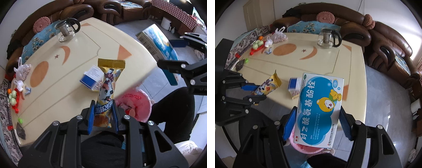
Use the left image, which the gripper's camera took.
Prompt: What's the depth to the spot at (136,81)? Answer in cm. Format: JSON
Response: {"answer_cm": 30.6}

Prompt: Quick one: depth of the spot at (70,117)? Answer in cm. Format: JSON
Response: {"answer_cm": 28.0}

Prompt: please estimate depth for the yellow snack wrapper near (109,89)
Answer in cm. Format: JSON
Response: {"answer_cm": 10.1}

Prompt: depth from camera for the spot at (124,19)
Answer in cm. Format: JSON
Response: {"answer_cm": 114.8}

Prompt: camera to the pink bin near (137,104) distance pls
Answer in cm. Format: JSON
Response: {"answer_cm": 61.8}

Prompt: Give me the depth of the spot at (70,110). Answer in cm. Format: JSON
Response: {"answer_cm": 29.0}

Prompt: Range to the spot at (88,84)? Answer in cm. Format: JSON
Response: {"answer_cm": 27.8}

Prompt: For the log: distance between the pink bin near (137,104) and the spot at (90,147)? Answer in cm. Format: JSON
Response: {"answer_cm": 51.5}

